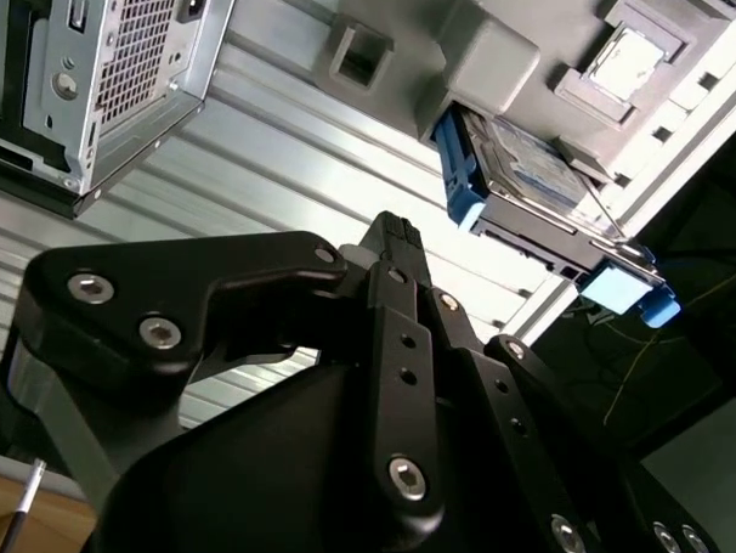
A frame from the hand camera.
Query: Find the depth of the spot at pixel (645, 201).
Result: 36.7 cm
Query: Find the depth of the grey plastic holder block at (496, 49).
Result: 18.1 cm
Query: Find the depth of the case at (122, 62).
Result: 21.4 cm
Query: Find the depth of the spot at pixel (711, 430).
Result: 152.9 cm
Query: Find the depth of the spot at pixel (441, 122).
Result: 30.0 cm
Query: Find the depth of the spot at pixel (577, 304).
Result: 138.9 cm
